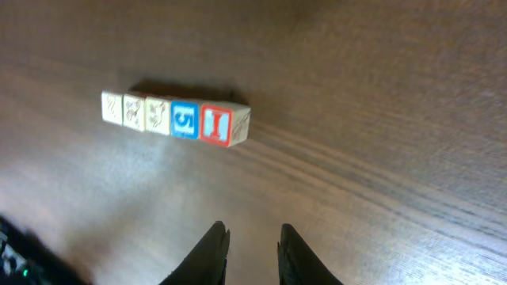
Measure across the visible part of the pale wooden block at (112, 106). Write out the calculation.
Physical size ≈ 3.0 cm
Edge pixels: (112, 93), (112, 123)
Apparent size = 123 - 93 = 30 px
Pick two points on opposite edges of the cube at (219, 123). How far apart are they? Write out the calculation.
Physical size ≈ 4.0 cm
Edge pixels: (200, 122), (248, 126)
Apparent size = √((248 - 200)² + (126 - 122)²) = 48 px
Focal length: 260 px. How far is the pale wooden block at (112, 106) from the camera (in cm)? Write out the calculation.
Distance = focal length · physical size / apparent size = 260 · 3.0 / 30 = 26.0 cm
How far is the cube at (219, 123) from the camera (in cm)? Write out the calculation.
Distance = focal length · physical size / apparent size = 260 · 4.0 / 48 = 21.7 cm
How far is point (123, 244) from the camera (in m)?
0.347
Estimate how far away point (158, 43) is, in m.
0.251
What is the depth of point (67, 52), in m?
0.319
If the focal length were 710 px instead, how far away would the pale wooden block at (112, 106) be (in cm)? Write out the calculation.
Distance = focal length · physical size / apparent size = 710 · 3.0 / 30 = 71.0 cm
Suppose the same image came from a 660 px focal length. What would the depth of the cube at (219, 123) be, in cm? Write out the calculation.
Distance = focal length · physical size / apparent size = 660 · 4.0 / 48 = 55.0 cm
